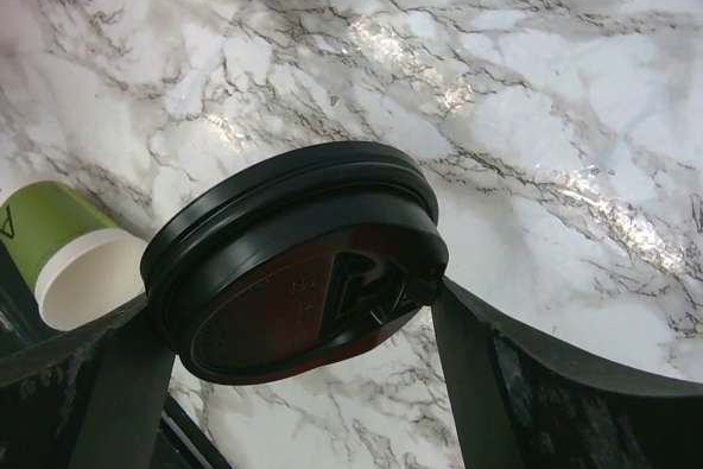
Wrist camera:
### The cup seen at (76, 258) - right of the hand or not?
no

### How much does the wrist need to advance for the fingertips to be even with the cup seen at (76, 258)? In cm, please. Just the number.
10.1

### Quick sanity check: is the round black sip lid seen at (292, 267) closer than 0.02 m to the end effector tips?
no

